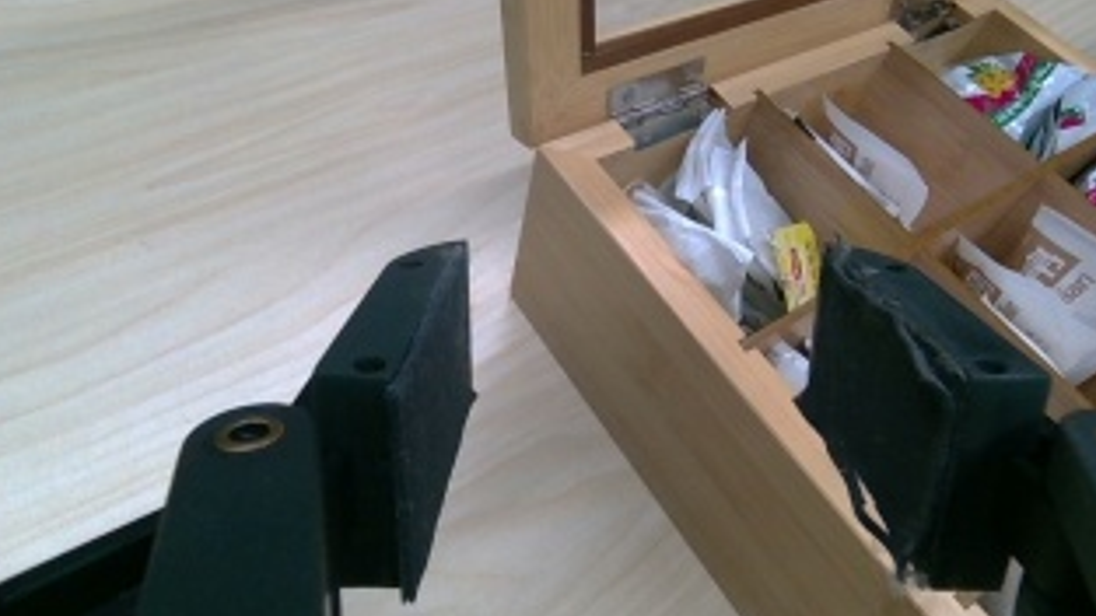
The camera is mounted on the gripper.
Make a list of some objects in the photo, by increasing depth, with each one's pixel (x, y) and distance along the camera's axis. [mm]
- white paper packet: [719, 264]; 202 mm
- white paper packet: [751, 204]; 221 mm
- white paper packet: [705, 166]; 222 mm
- yellow tea packet: [796, 250]; 223 mm
- white paper packet: [891, 176]; 258 mm

